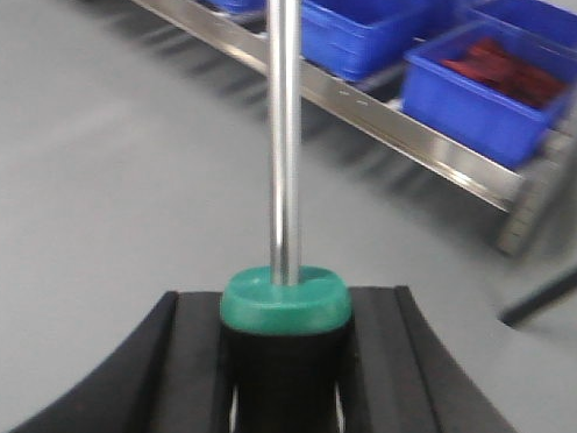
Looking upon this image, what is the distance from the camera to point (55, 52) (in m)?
2.08

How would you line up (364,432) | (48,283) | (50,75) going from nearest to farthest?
1. (364,432)
2. (48,283)
3. (50,75)

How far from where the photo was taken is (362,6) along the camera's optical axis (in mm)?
1793

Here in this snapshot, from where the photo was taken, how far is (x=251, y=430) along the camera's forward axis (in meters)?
0.11

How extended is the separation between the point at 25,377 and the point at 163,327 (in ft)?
4.12

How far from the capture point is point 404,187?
1776 mm

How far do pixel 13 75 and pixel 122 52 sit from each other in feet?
1.27

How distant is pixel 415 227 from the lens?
5.457 feet

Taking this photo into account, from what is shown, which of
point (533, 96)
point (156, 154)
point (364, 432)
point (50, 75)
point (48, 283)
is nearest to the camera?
point (364, 432)

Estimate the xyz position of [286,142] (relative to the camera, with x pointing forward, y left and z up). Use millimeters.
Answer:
(101, 0, 13)

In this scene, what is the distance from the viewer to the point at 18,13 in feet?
7.37

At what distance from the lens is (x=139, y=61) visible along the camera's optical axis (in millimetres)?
2102

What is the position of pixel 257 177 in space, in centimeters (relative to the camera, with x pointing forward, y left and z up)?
(173.1, 9.3, 11.8)

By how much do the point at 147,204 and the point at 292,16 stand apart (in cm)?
154.8

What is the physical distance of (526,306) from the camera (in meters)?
1.40

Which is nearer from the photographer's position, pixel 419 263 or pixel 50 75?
pixel 419 263

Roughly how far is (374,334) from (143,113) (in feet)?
6.20

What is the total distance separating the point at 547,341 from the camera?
1441 mm

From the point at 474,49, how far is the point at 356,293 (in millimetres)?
1690

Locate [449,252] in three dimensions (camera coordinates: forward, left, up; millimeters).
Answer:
(1612, -448, -98)

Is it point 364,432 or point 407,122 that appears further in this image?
point 407,122

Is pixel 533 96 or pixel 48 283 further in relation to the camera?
pixel 533 96

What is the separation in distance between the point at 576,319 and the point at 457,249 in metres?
0.34
